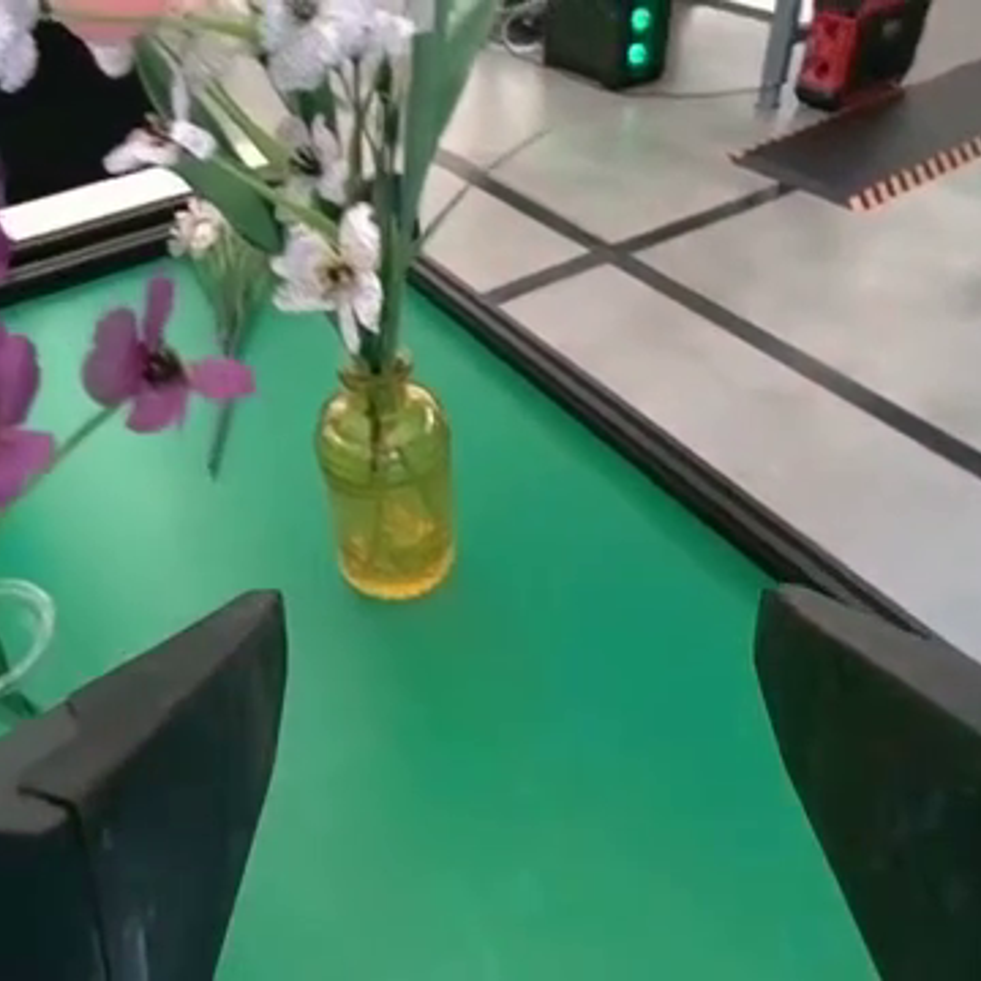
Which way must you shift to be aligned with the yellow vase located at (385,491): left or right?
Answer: Left.
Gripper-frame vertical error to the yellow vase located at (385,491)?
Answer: Down: 94 mm.
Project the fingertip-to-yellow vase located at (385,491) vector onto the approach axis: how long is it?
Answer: 290 mm.
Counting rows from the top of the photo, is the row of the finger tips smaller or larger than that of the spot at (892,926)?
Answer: Smaller.
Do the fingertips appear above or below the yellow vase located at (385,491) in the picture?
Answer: Below.
